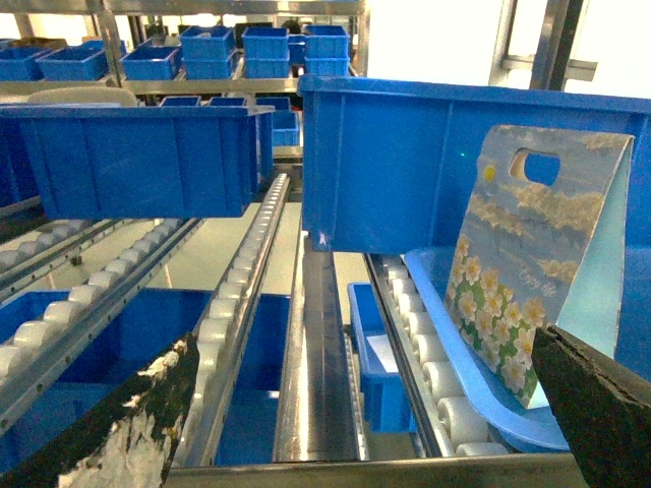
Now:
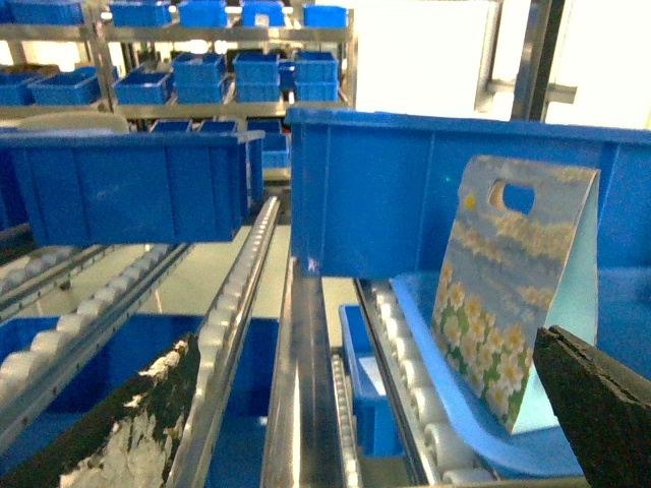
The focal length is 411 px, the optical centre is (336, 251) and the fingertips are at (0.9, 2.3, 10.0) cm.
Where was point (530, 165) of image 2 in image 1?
[556, 133]
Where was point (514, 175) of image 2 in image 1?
[538, 144]
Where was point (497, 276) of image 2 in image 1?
[517, 249]
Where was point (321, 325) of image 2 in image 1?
[333, 298]
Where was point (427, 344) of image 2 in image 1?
[442, 318]
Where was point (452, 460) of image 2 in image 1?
[466, 433]
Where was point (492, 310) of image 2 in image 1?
[511, 284]
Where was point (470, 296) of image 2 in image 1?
[487, 270]
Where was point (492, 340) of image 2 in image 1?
[510, 314]
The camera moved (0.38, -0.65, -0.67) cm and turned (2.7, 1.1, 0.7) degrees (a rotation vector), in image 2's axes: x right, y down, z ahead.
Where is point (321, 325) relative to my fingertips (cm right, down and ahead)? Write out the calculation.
Match in image 1: (333, 298)
Lens distortion: small
With the camera's turn undone = (333, 298) rotated by (-2.7, -1.1, -0.7) degrees = (326, 318)
Shift in y = 318 - 325 = -7 px, too small to triangulate
Depth ≈ 36.0 cm
Right of the camera = (x - centre x) × depth / focal length = (321 - 336) × 36.0 / 411 = -1.3 cm
Down from the camera = (y - centre y) × depth / focal length = (325 - 251) × 36.0 / 411 = 6.5 cm
Offset = (right, down, depth) - fingertips = (-1.3, 6.5, 36.0) - (0.9, 2.3, 10.0) = (-2.2, 4.2, 26.0) cm
Between the fingers? no
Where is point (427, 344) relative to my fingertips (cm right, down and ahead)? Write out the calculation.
Match in image 1: (442, 318)
Lens distortion: small
With the camera's turn undone = (442, 318) rotated by (-2.7, -1.1, -0.7) degrees = (435, 336)
Shift in x = 435 - 427 = 8 px, too small to triangulate
Depth ≈ 28.3 cm
Right of the camera = (x - centre x) × depth / focal length = (427 - 336) × 28.3 / 411 = 6.3 cm
Down from the camera = (y - centre y) × depth / focal length = (344 - 251) × 28.3 / 411 = 6.4 cm
Offset = (right, down, depth) - fingertips = (6.3, 6.4, 28.3) - (0.9, 2.3, 10.0) = (5.4, 4.1, 18.3) cm
Between the fingers? no
